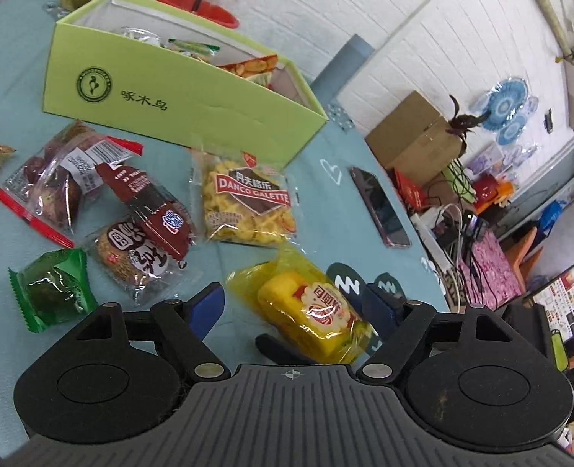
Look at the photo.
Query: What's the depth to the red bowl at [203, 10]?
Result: Roughly 41.4 centimeters.
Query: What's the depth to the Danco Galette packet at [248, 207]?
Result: Roughly 23.8 centimeters.
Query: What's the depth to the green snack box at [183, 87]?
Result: Roughly 21.1 centimeters.
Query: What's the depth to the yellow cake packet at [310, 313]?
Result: Roughly 20.0 centimeters.
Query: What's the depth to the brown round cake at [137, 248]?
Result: Roughly 15.6 centimeters.
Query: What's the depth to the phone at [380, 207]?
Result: Roughly 45.0 centimeters.
